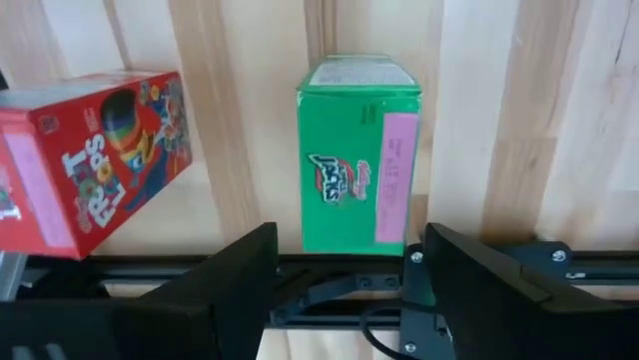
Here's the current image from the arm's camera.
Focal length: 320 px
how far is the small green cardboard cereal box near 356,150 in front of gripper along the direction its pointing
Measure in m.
~0.019 m
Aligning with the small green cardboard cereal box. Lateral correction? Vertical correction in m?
right: 0.002 m and up: 0.025 m
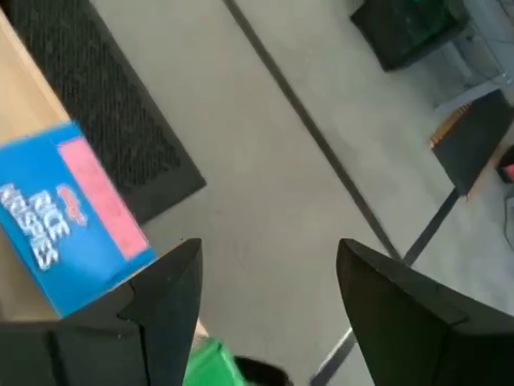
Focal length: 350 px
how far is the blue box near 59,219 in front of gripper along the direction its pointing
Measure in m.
~0.025 m
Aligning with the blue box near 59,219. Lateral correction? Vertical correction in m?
left: 0.079 m and up: 0.000 m
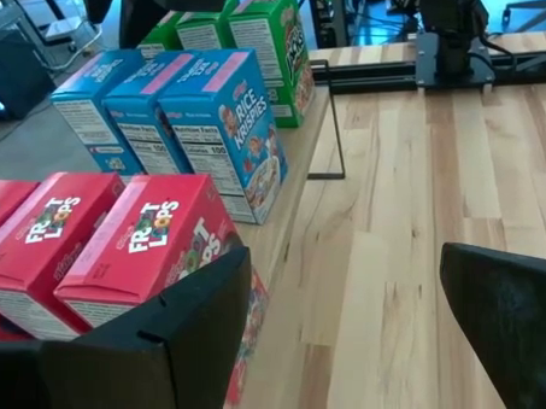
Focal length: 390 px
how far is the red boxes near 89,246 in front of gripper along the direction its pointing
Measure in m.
~0.053 m
